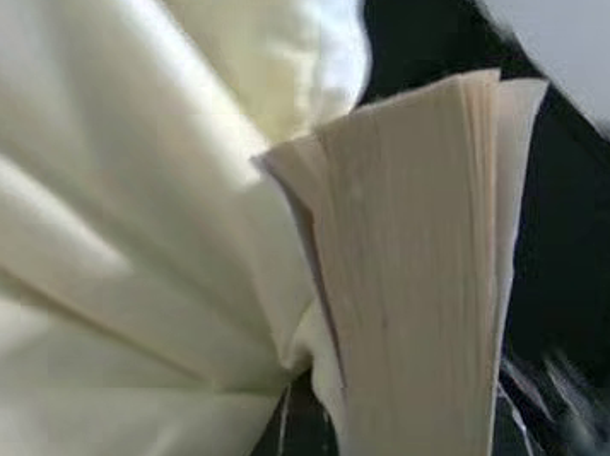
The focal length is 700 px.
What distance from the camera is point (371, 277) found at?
0.241 feet

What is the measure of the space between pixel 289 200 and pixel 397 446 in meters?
0.029

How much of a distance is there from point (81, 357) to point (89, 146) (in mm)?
29

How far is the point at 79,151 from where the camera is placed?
96mm

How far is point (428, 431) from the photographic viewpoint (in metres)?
0.073

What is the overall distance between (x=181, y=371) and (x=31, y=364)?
2.0 cm

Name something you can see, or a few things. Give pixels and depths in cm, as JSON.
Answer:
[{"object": "page block", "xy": [416, 356], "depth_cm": 7.3}]

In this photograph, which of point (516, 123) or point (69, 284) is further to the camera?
point (69, 284)

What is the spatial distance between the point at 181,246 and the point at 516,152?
0.050m

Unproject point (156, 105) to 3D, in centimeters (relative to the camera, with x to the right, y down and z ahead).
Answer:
(-2.0, -1.7, 9.5)

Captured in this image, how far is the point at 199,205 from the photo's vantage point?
0.097 meters

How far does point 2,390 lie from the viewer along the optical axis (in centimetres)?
8.9

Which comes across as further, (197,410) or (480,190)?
(197,410)

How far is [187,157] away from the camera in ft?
0.315

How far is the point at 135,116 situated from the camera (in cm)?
9.6

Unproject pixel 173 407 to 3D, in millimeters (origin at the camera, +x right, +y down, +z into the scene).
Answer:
(-18, 25, 96)

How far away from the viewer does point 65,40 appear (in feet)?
0.304
